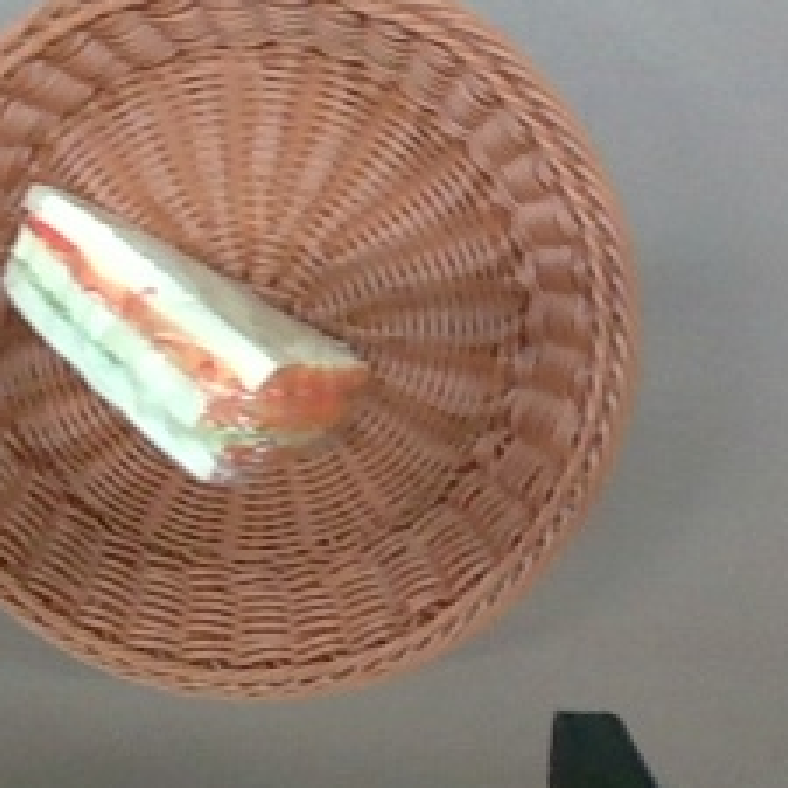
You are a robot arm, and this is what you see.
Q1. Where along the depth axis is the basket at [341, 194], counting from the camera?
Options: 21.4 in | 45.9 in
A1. 21.4 in

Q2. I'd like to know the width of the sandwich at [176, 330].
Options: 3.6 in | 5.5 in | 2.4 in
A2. 2.4 in

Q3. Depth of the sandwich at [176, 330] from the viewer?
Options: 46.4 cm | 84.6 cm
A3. 46.4 cm

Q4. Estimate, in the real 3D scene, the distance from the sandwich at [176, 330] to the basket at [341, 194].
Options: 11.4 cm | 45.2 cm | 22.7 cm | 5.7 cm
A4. 11.4 cm

